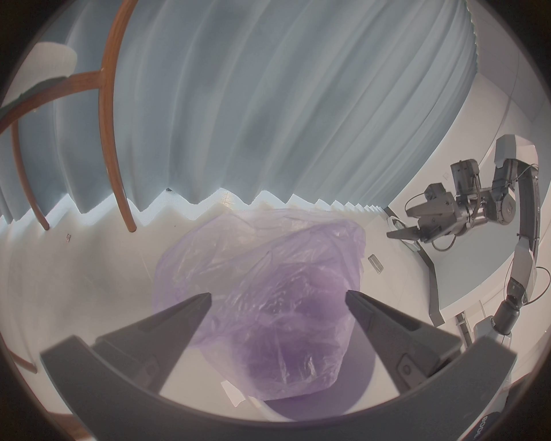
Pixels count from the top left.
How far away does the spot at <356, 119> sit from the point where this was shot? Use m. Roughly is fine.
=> About 0.53m from the camera.
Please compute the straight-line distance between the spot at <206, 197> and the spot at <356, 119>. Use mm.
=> About 716mm apart.
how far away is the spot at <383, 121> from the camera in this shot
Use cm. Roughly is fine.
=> 57cm or so.
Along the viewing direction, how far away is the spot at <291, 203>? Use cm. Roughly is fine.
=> It's about 84cm away.
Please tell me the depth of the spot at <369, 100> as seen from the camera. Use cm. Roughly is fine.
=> Approximately 46cm.
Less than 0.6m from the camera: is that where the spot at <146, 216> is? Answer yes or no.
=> yes
